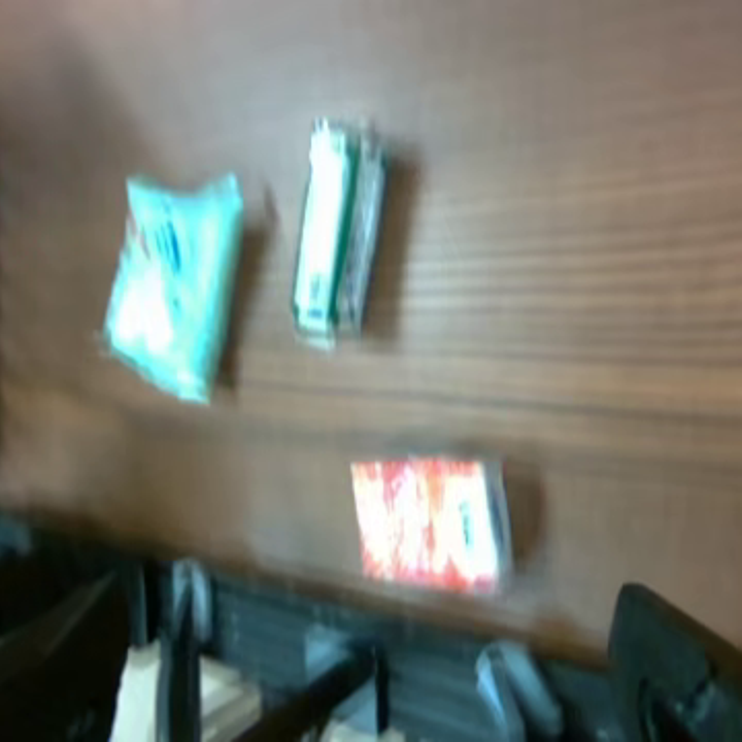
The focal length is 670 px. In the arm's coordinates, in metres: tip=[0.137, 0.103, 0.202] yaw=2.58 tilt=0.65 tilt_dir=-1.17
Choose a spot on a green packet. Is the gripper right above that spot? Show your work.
Green packet: pixel (172, 297)
Where the gripper would land: (645, 419)
Error right in the image ≈ -0.256 m
Error up in the image ≈ 0.054 m
Image right, in the arm's axes = (cos(yaw), sin(yaw)) = (cos(2.58), sin(2.58)) = (-0.846, 0.533)
Image up, in the arm's axes = (-sin(yaw), cos(yaw)) = (-0.533, -0.846)
Move = error right × image right + error up × image up = -0.256 × (-0.846, 0.533) + 0.054 × (-0.533, -0.846) = (0.188, -0.182) m
New position = tip + move = (0.137, 0.103) + (0.188, -0.182) = (0.325, -0.079) m
Distance to move = √(0.188² + (-0.182)²) = 0.262 m
Lined up (within 0.02 m)? 0.262 ≥ 0.02, so no
